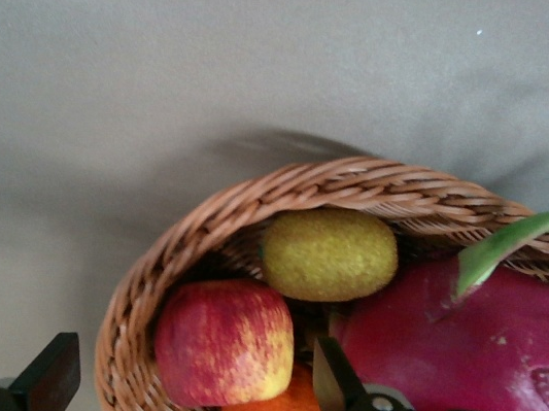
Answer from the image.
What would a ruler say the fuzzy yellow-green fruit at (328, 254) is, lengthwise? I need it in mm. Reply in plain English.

At its longest, the fuzzy yellow-green fruit at (328, 254) measures roughly 63 mm.

